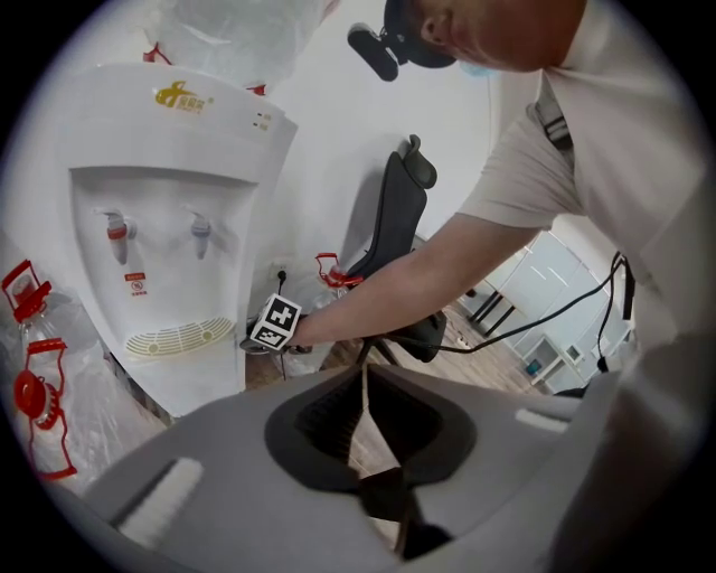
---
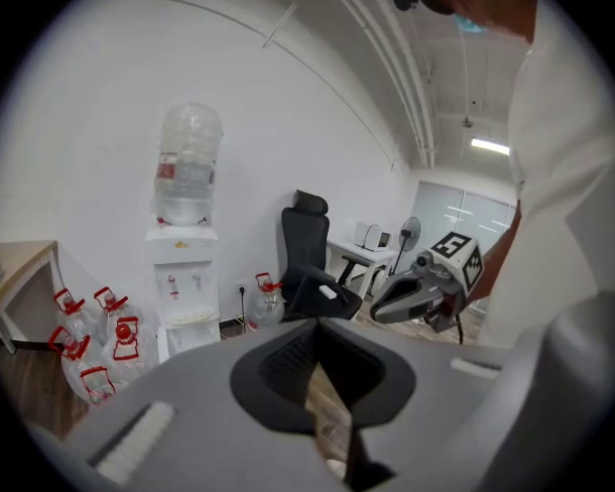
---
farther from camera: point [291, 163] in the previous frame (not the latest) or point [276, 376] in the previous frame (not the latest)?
Point [276, 376] in the previous frame (not the latest).

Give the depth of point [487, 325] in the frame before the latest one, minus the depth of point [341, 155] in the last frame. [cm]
130.7 centimeters.

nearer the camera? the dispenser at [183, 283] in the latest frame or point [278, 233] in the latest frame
The dispenser at [183, 283] in the latest frame.

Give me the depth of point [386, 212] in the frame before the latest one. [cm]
Roughly 67.0 centimeters.

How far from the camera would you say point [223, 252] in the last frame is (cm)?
Roughly 91.1 centimeters.

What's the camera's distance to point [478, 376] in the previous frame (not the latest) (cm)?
Roughly 143.0 centimeters.

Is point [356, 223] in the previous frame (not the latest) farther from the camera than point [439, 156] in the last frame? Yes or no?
No.

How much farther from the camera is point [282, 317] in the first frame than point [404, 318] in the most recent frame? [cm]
12.0 centimeters.

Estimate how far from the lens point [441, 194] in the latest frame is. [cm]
Roughly 279.5 centimeters.

